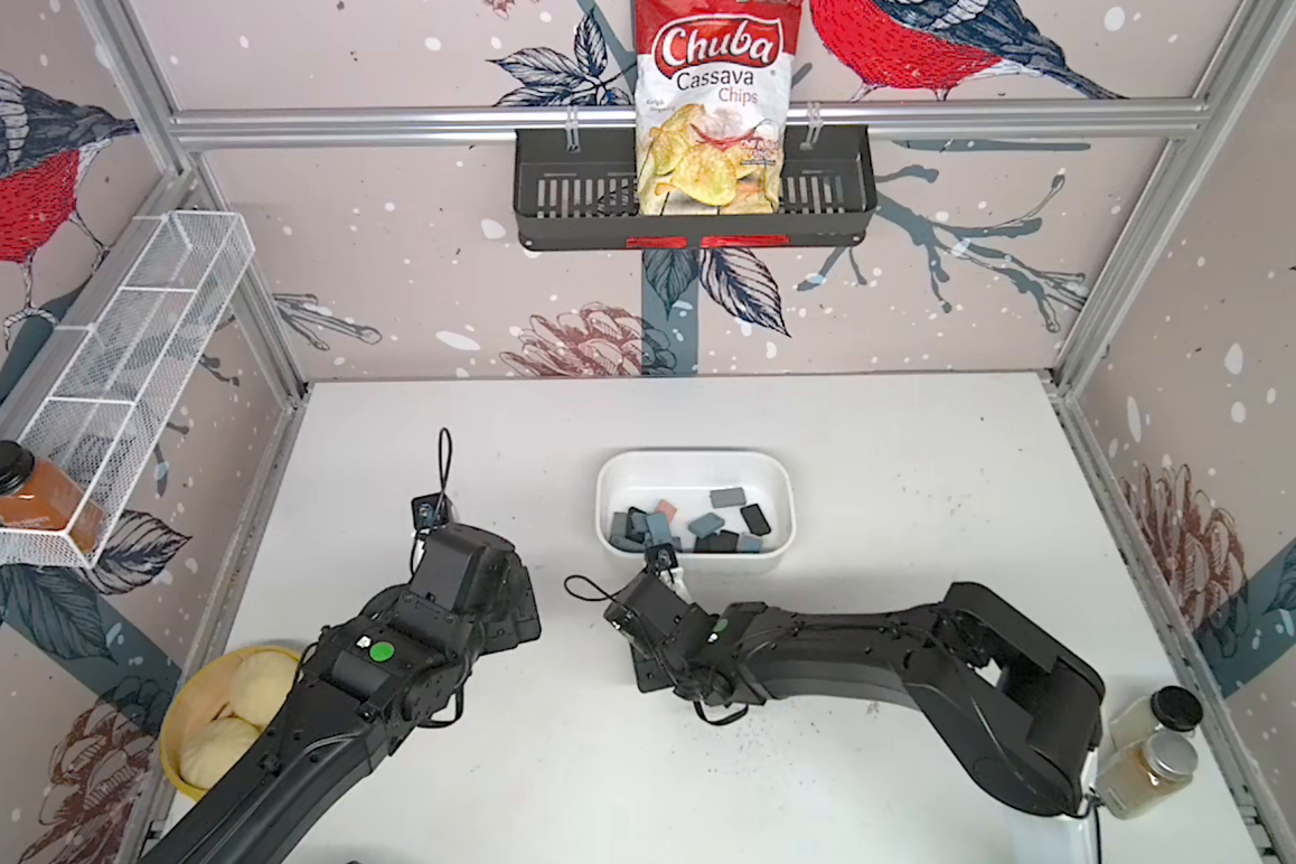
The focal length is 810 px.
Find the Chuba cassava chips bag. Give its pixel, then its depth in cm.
(712, 123), 86.7 cm
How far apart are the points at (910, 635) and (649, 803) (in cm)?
41.5
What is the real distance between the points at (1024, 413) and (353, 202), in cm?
99.0
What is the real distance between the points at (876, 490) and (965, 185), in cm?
41.5
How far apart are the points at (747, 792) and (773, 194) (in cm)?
64.7
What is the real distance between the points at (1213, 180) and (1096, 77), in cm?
19.5
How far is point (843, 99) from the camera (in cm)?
96.4
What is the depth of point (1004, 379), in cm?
123.7
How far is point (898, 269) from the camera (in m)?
1.165
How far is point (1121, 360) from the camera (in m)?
1.165
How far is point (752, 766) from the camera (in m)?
0.865
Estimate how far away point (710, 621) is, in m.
0.752
